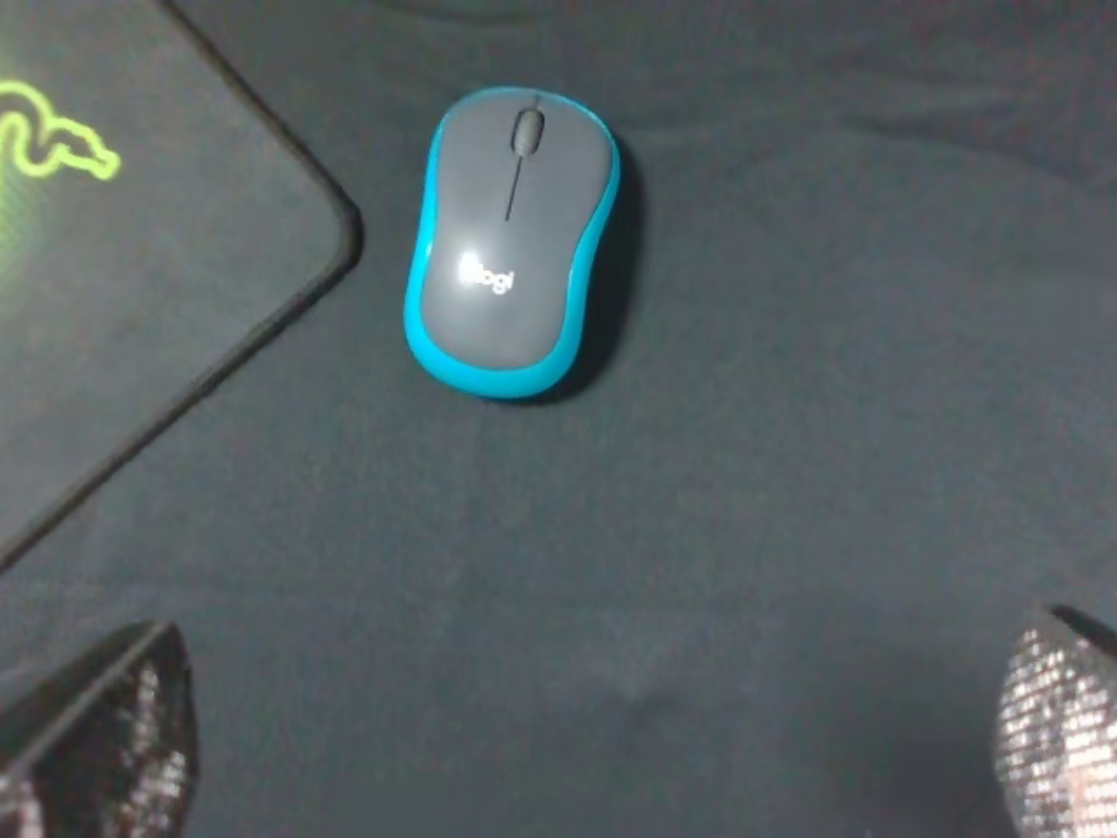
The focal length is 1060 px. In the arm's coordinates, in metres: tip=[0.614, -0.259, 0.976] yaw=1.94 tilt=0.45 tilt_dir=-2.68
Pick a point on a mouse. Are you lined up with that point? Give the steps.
Mouse: at (512, 241)
Going straight down, the gripper lands at: (575, 550)
Offset right in the picture: about -0.018 m
Offset up in the picture: about 0.091 m
Picture right, in the arm's axes = (cos(yaw), sin(yaw)) = (cos(1.94), sin(1.94)) = (-0.361, 0.933)
Picture up, in the arm's axes = (-sin(yaw), cos(yaw)) = (-0.933, -0.361)
Move = offset right * picture right + offset up * picture up = -0.018 * (-0.361, 0.933) + 0.091 * (-0.933, -0.361) = (-0.078, -0.050) m
New position = tip + move = (0.614, -0.259) + (-0.078, -0.050) = (0.536, -0.309) m
Distance to move = sqrt((-0.078)^2 + (-0.050)^2) = 0.093 m
Lined up (within 0.02 m)? 0.093 >= 0.02, so no
